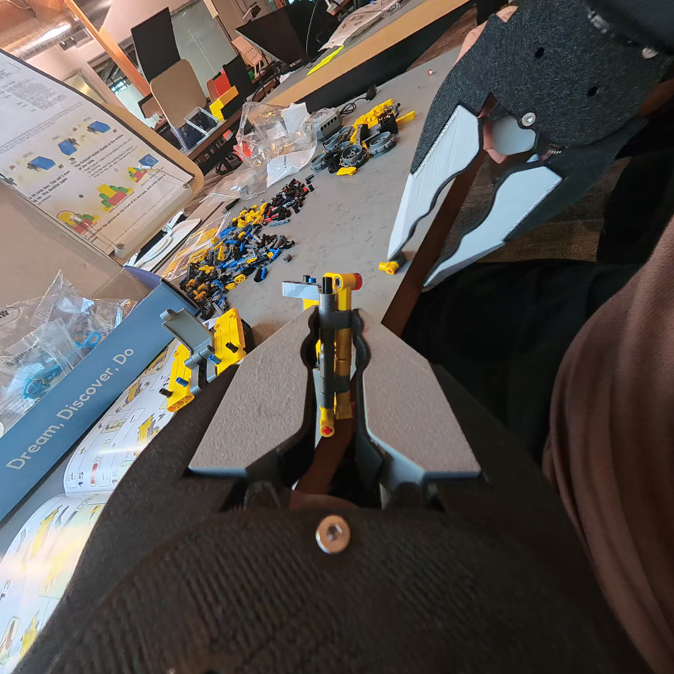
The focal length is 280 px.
Is point (486, 48) less than 0.08 metres from the camera?
no
What is the depth separation between point (615, 611) and point (238, 295), the farther of the two, in meters?
0.229
how far is it point (250, 439) to point (615, 611)
In meters, please.
0.168
How far is point (58, 7) from where the picture was taken, in meters?
4.536
Please determine how far apart point (486, 48) and point (311, 221) are. In meters, please.
0.258
does point (250, 439) sit further than 0.048 metres away from the lens
yes
Tell which is farther away: point (46, 619) or point (311, 221).
point (311, 221)
